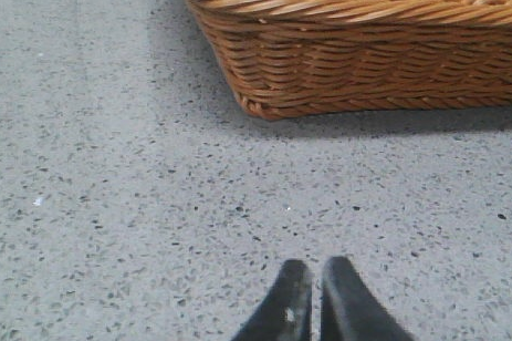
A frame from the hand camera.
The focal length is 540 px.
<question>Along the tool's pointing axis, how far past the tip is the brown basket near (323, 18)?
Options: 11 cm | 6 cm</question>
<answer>11 cm</answer>
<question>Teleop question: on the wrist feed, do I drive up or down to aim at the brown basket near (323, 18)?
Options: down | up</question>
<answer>up</answer>
